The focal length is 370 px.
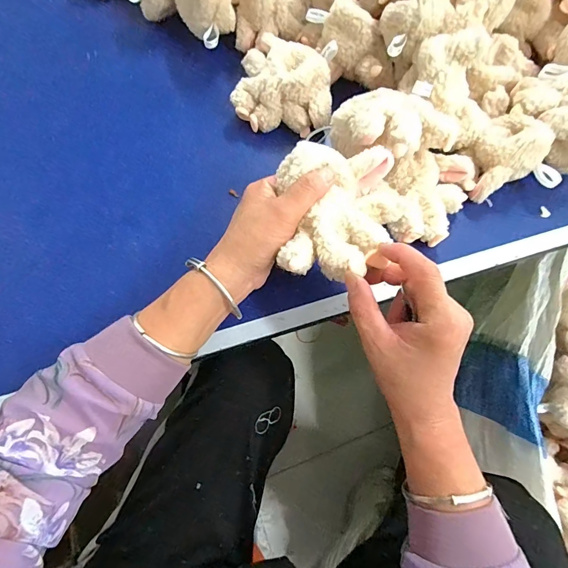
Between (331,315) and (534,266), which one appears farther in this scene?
(534,266)

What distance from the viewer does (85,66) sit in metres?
0.488

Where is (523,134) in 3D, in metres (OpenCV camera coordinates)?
(0.249, -0.155, 0.387)

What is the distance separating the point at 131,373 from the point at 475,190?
389mm

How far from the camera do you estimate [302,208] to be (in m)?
0.307

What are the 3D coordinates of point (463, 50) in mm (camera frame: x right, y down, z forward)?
(173, -225, 360)

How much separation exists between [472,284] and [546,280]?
0.214 metres

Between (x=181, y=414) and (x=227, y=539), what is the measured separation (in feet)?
0.460

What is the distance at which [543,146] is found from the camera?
0.387 metres

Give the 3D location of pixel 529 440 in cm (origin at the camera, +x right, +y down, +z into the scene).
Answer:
(32.9, 21.0, 50.0)

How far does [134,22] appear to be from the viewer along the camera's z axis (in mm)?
522

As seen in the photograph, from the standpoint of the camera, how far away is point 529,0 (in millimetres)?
420

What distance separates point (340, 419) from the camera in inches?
33.02

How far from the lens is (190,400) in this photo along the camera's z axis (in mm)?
445

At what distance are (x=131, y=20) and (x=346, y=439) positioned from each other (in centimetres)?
85.0

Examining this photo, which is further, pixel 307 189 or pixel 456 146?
pixel 456 146

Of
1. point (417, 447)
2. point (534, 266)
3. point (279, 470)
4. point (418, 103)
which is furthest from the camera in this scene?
point (279, 470)

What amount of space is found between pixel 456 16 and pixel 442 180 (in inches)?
6.38

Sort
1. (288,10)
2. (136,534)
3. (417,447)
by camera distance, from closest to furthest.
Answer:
1. (417,447)
2. (136,534)
3. (288,10)

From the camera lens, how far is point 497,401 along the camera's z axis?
0.548 m

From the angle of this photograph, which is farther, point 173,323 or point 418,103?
point 418,103

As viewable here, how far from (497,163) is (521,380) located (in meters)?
0.303

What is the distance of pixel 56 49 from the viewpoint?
1.627 ft
